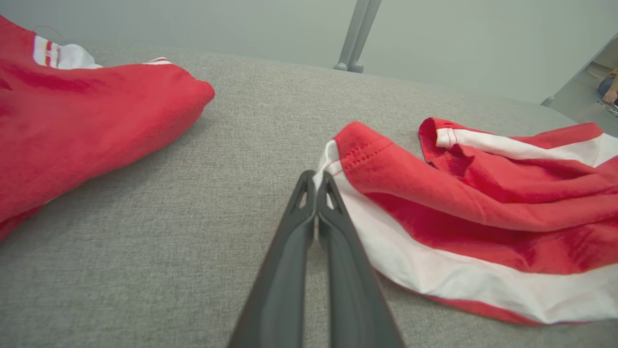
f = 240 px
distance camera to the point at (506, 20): 61.6 centimeters.
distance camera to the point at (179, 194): 14.2 centimeters.
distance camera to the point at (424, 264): 13.0 centimeters.
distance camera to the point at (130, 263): 11.3 centimeters.
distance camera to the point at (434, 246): 14.1 centimeters.
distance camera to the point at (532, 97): 87.0 centimeters.
